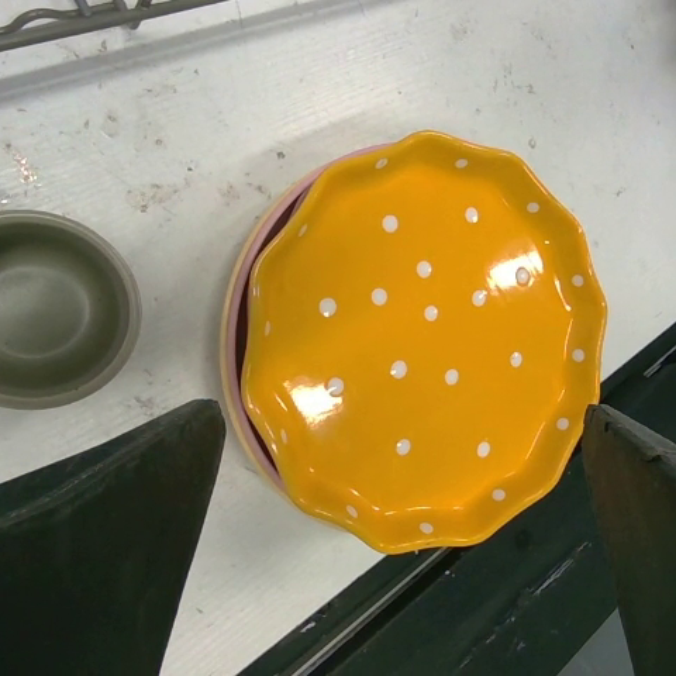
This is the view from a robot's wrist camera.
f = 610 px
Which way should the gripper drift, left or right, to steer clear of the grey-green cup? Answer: right
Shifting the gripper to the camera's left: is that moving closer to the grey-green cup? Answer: yes
